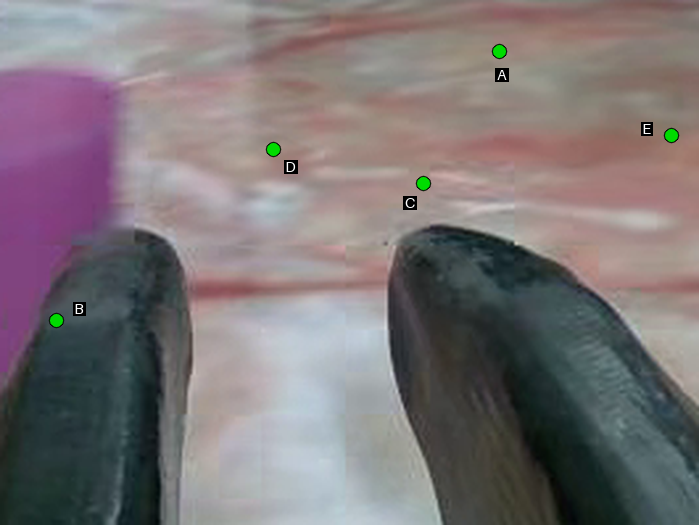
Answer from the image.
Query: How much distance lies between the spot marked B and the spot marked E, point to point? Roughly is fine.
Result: 18 inches
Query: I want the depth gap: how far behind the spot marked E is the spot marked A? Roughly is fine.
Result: 5 inches
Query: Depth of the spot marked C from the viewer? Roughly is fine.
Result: 17 inches
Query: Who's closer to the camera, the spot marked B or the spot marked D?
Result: The spot marked B
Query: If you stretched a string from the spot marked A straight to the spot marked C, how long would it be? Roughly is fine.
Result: 8 inches
